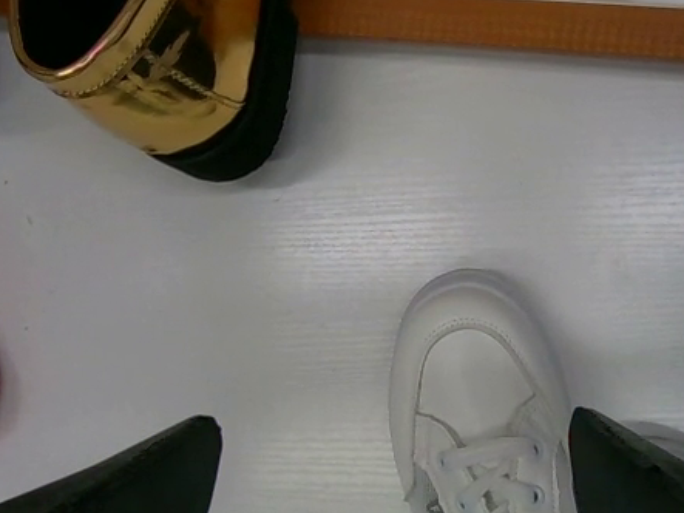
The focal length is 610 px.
Which would be the incorrect pick if the instruction was 'take the one on the left in this view', the white sneaker or the gold loafer?
(A) the white sneaker
(B) the gold loafer
Answer: (A)
When swapping the white sneaker and the gold loafer, which object travels toward the right of the frame: the white sneaker or the gold loafer?
(A) the white sneaker
(B) the gold loafer
Answer: (B)
